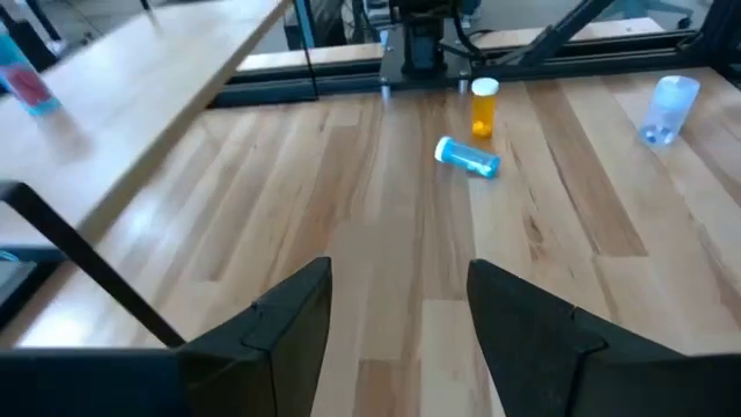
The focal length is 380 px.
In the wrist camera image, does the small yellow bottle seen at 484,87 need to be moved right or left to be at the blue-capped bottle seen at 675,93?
Right.

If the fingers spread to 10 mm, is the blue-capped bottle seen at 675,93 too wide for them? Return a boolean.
True

